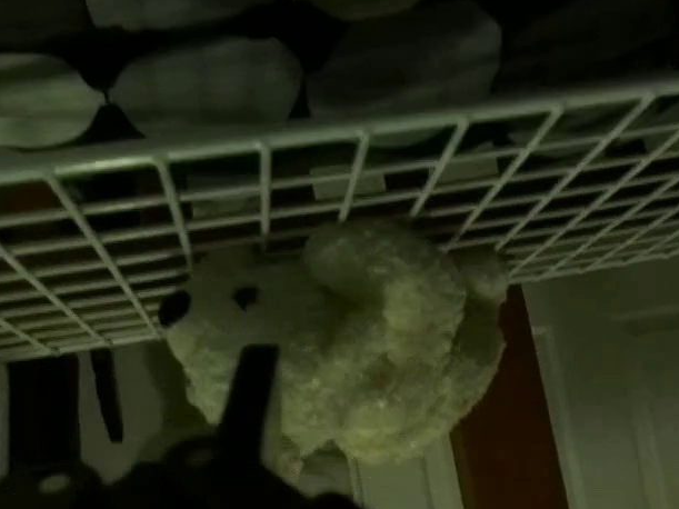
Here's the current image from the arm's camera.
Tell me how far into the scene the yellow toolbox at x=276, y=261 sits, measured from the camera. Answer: Not visible
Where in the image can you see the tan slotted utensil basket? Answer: Not in the image
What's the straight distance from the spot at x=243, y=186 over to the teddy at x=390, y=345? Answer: 3.7 inches
